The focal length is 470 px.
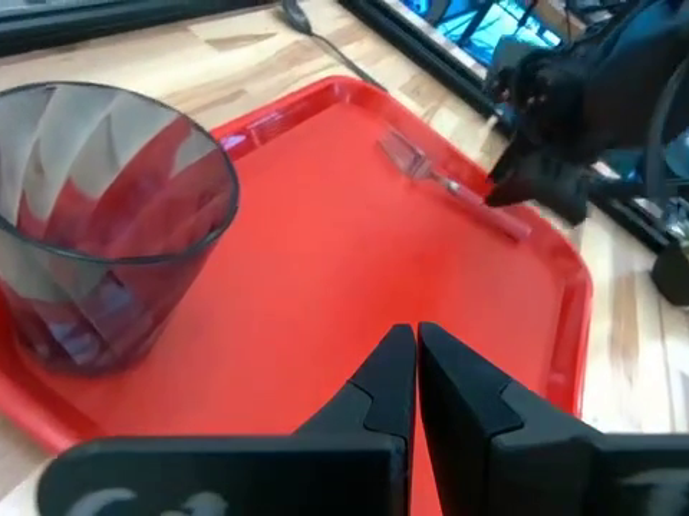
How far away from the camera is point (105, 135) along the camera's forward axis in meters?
0.20

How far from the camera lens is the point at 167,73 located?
0.41 meters

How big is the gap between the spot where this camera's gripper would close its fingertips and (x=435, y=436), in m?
0.03

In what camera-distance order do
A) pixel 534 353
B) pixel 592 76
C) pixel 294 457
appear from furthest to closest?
1. pixel 534 353
2. pixel 592 76
3. pixel 294 457

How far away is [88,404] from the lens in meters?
0.23

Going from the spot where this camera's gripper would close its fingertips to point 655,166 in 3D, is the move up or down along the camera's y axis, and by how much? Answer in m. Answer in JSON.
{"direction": "up", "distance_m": 0.077}

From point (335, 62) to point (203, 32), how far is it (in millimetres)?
159

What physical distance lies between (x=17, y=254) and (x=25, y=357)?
9.4 cm

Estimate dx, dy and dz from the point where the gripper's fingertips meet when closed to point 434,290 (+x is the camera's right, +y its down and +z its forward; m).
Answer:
(0.061, 0.008, 0.288)

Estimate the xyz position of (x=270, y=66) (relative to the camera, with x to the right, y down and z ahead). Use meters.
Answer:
(-0.077, -0.200, 0.492)

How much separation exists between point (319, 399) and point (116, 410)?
0.11 meters

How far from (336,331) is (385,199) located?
0.16 meters

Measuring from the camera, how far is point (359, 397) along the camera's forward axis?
2.70 inches

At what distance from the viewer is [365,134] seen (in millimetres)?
495

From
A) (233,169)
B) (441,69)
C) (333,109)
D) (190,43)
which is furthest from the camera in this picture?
(441,69)

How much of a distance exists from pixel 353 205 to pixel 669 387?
1.276ft

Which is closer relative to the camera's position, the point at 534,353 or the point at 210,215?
the point at 210,215

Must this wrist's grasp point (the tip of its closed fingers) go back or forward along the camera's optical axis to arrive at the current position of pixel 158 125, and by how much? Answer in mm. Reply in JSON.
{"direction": "forward", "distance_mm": 97}

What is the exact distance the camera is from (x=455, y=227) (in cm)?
46.9

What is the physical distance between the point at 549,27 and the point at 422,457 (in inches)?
74.15

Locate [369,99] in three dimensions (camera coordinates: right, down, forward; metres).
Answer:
(0.028, -0.175, 0.515)

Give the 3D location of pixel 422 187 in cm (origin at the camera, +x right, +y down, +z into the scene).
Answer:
(8.3, -7.4, 48.6)

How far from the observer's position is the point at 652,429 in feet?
1.36

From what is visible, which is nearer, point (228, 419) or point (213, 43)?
point (228, 419)

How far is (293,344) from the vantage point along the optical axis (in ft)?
1.00

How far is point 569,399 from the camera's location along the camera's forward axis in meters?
0.36

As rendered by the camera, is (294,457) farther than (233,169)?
No
